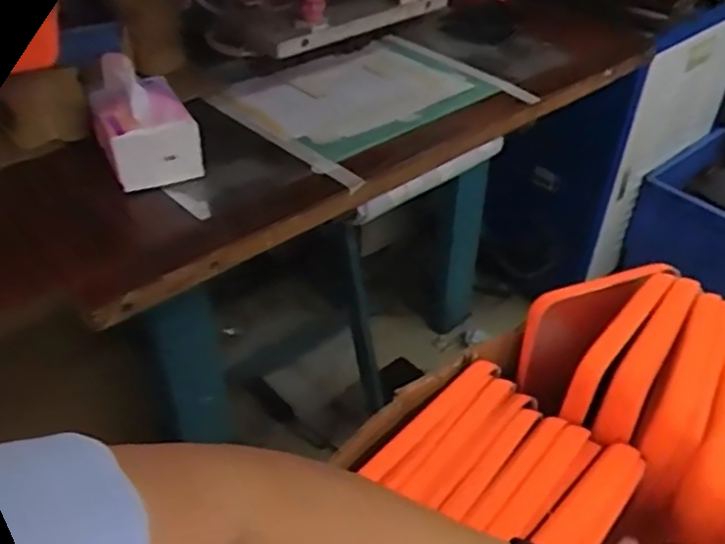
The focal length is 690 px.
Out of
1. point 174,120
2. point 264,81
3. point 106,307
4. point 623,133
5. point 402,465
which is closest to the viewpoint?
point 402,465

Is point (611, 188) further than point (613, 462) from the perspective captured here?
Yes

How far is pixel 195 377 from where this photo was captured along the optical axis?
1.39m

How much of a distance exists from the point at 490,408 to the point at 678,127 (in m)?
1.10

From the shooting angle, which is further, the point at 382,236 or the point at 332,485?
the point at 382,236

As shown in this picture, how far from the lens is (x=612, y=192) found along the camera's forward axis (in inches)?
56.09

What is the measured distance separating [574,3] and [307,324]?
86.9cm

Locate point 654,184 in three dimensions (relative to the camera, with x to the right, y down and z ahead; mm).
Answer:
(621, -187, 1475)

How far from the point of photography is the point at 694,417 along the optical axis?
536 mm

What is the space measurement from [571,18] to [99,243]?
81.5cm

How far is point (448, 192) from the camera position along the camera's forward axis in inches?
55.18

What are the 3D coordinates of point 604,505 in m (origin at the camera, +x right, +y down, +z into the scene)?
(0.180, 0.173, 0.515)

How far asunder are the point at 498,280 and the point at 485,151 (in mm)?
729

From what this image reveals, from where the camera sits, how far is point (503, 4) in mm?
1169

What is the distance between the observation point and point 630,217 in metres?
1.51

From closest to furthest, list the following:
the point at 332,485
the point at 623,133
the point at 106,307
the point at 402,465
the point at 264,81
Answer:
the point at 332,485 → the point at 402,465 → the point at 106,307 → the point at 264,81 → the point at 623,133

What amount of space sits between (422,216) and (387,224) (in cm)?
7.6

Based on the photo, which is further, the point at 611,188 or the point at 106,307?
the point at 611,188

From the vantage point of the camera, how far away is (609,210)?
145.7cm

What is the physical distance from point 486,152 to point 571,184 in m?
0.55

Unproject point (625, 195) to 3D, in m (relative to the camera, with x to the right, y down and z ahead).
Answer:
(0.549, -0.159, 1.451)

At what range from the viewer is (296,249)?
1.46 metres

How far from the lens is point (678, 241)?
1.44 m
